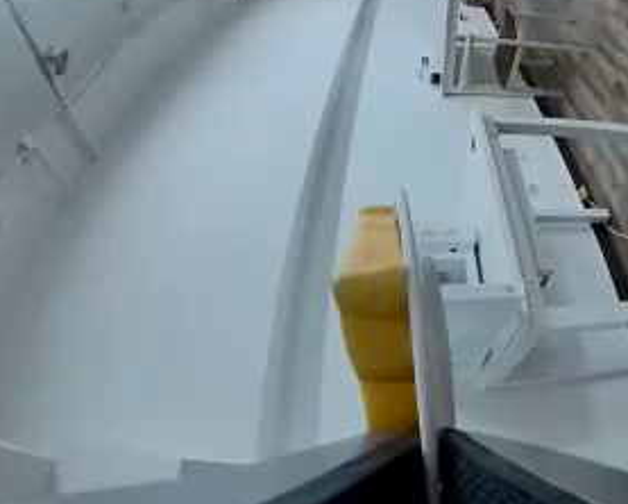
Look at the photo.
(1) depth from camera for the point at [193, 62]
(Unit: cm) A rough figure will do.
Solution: About 293 cm
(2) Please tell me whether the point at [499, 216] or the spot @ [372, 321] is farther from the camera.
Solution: The point at [499, 216]
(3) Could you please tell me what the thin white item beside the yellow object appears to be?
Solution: It appears to be a white plate seen edge-on.
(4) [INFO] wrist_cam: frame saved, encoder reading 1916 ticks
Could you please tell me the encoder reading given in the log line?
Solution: 1916 ticks
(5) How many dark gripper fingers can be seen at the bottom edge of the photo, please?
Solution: There are two dark gripper fingers.
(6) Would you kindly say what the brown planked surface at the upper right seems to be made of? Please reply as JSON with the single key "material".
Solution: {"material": "wood"}
